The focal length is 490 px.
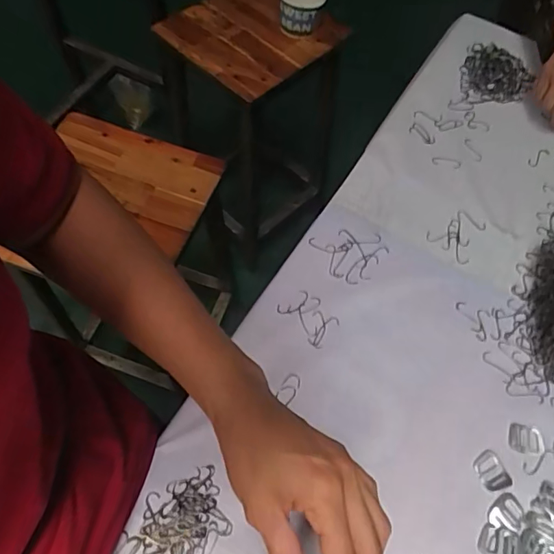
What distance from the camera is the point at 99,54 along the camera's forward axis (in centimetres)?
138.0

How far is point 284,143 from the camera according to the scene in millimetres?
1440

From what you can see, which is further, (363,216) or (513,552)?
(363,216)

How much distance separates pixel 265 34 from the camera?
3.294 feet

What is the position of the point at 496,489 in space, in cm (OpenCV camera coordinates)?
(20.1, 19.4, 45.7)

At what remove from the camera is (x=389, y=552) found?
1.408 feet

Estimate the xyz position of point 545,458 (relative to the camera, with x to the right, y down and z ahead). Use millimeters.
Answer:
(256, 172, 475)

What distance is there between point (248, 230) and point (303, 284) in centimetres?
86.2

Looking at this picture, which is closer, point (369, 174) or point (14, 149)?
point (14, 149)

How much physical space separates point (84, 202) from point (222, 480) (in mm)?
272

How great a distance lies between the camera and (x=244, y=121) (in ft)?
4.126

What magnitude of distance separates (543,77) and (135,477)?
0.713 meters

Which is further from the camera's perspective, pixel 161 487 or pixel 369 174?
pixel 369 174

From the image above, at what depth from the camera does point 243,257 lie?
1428mm

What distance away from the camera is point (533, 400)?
0.500m

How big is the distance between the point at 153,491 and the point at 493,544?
0.988ft

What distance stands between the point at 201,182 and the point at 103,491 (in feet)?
1.794

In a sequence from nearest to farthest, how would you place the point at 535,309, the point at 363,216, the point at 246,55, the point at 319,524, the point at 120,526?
the point at 319,524 → the point at 120,526 → the point at 535,309 → the point at 363,216 → the point at 246,55

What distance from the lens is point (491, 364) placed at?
51.3cm

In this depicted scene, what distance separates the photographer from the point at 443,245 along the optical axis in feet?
1.907

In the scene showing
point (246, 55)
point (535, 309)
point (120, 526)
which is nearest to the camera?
point (120, 526)

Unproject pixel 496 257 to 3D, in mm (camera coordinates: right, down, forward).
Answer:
(258, -24, 576)

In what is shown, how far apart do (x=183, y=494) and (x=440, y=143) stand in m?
0.526
